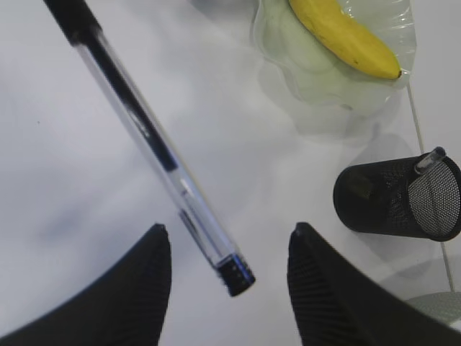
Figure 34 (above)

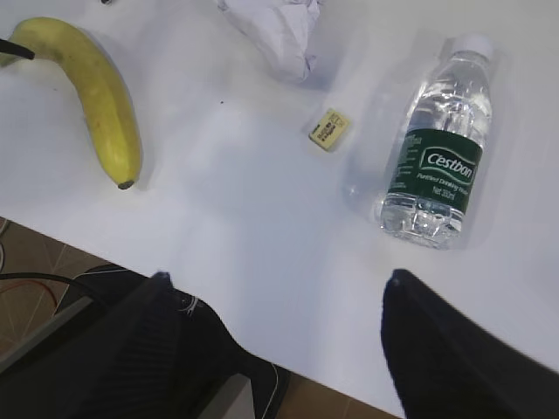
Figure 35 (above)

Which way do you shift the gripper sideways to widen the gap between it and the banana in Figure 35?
right
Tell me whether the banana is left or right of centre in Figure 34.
right
